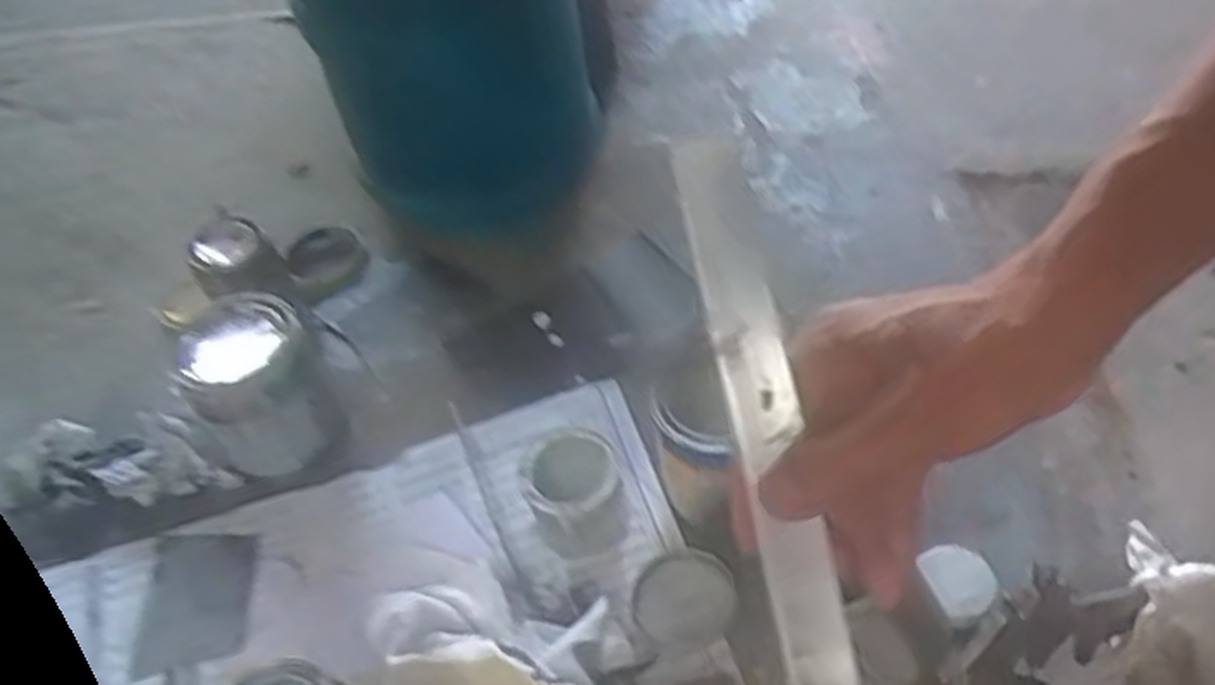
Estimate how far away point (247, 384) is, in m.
0.811
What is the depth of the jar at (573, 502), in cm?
80.6
